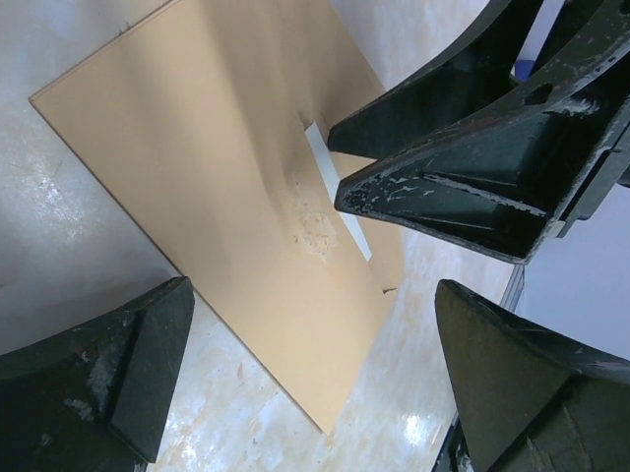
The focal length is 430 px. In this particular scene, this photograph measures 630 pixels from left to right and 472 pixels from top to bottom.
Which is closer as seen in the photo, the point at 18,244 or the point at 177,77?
the point at 18,244

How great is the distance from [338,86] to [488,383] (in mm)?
169

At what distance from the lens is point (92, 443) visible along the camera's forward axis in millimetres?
83

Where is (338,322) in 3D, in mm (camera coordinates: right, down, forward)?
(13, 50, 248)

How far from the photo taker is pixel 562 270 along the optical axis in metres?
0.739

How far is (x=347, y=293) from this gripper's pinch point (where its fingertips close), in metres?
0.107

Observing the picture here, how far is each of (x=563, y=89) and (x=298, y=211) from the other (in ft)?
0.388

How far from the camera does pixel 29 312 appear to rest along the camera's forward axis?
113 millimetres

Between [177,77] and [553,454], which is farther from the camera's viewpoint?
[177,77]

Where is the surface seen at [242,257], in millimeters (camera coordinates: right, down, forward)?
(-30, 9, 177)

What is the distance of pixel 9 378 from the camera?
0.203 feet

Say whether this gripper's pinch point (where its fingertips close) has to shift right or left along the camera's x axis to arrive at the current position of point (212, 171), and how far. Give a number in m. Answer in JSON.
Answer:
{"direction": "left", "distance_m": 0.037}

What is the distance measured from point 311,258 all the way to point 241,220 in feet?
0.179

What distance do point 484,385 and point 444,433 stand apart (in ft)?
1.340

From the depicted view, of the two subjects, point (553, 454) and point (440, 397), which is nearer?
point (553, 454)

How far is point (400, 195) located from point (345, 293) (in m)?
0.099

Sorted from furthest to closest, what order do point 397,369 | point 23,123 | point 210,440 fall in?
1. point 397,369
2. point 210,440
3. point 23,123

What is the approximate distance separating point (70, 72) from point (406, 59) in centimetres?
22.8

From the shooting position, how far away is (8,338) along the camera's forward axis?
10.9cm

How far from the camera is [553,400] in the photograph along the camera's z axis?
0.075 metres

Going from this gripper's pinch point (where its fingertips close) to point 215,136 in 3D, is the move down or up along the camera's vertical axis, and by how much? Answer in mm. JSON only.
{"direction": "up", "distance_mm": 57}

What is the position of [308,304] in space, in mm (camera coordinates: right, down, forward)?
(-3, 35, 220)

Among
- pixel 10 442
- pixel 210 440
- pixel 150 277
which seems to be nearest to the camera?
pixel 10 442

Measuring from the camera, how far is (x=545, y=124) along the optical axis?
0.481 ft

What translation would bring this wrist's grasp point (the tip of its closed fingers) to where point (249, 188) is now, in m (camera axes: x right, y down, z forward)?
(-0.025, -0.039, 0.028)

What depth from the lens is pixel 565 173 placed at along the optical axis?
0.486ft

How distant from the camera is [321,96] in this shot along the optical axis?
0.696 ft
